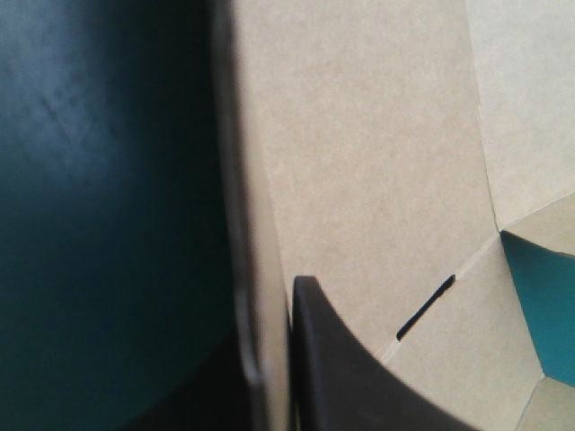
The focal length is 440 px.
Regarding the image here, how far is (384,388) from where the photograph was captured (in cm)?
6.8

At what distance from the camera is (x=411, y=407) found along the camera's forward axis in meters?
0.063

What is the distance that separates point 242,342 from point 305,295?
0.023 m

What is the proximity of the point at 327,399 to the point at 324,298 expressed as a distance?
3.8 cm

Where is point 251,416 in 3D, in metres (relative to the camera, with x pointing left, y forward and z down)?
(0.004, 0.060, 0.030)

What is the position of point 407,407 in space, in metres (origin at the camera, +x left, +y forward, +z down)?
(-0.017, 0.063, 0.030)

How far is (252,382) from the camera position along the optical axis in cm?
7.1

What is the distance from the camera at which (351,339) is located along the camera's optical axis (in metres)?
0.085

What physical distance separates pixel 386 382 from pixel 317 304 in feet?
0.099

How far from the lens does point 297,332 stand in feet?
0.315

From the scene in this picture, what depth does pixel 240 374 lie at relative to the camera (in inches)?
2.87

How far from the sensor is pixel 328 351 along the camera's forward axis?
0.080 m

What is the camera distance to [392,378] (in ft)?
0.235

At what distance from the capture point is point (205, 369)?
0.247ft

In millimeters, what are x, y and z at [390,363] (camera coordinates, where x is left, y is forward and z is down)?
(-51, 213, 81)
